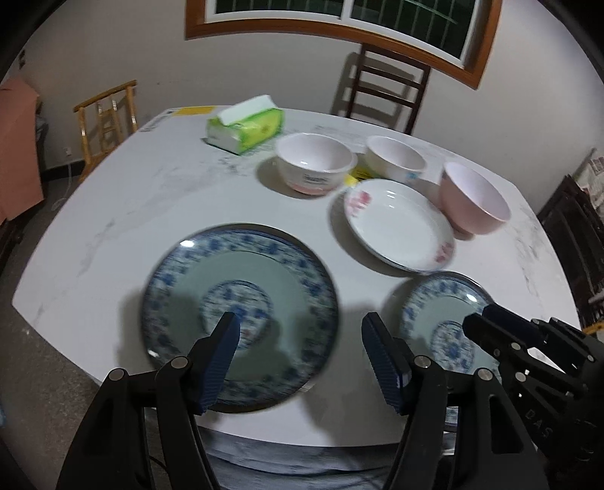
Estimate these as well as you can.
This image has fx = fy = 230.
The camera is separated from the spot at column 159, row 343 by 174 mm.
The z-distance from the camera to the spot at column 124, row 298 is 208 mm.
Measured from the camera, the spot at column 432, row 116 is 954 mm away.
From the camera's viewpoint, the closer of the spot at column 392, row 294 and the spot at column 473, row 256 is the spot at column 392, row 294.
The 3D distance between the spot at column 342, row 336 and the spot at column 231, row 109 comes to 404 mm.
